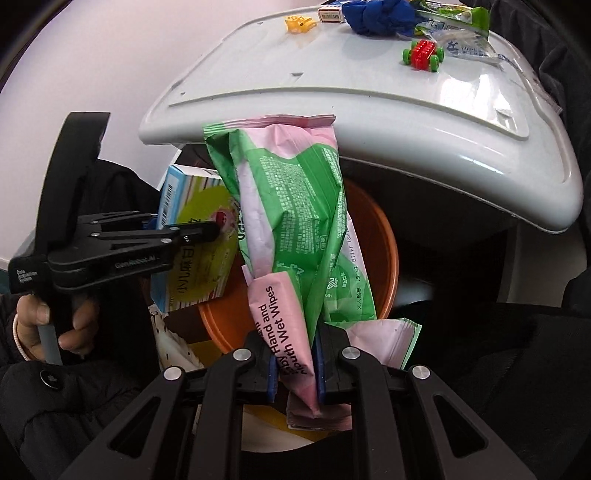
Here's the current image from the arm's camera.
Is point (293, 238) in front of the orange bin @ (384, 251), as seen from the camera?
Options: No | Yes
Yes
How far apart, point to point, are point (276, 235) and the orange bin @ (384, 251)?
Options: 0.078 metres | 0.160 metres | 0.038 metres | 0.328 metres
0.160 metres
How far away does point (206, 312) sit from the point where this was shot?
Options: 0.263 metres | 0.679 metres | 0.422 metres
0.263 metres
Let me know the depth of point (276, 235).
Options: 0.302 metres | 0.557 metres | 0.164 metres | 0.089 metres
0.089 metres
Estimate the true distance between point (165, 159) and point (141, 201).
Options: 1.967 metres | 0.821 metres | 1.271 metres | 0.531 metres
0.531 metres
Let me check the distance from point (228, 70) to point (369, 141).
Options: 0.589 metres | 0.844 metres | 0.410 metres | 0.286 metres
0.286 metres
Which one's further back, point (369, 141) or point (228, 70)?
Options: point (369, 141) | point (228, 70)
point (228, 70)
